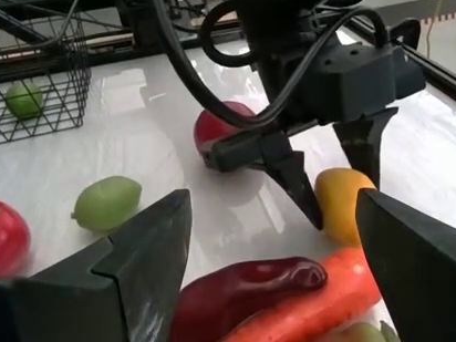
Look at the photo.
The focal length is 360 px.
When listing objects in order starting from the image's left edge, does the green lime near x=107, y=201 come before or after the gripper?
Before.

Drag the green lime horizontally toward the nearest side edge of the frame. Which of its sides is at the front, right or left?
Left.

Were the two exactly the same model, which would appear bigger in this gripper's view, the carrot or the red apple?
The carrot.

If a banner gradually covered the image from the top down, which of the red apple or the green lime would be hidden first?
The red apple.

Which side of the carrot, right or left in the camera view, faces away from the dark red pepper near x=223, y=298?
Right.

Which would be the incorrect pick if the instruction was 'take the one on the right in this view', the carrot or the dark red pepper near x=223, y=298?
The dark red pepper.

